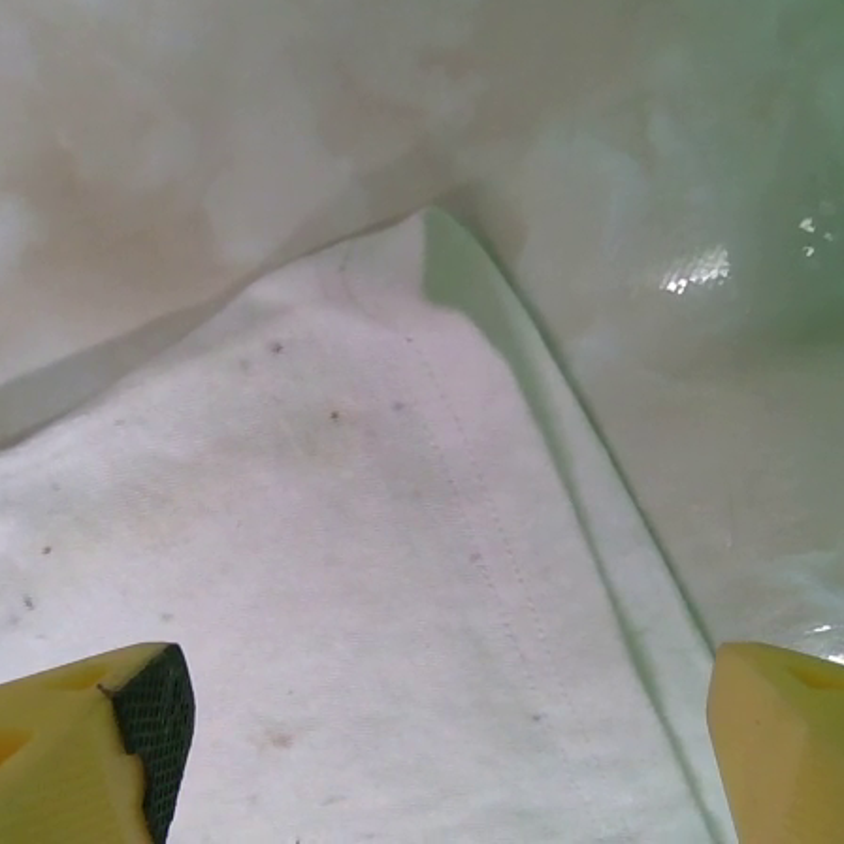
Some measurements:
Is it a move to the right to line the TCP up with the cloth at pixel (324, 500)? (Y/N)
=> N
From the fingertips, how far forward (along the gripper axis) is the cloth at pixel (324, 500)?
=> Approximately 4.7cm.
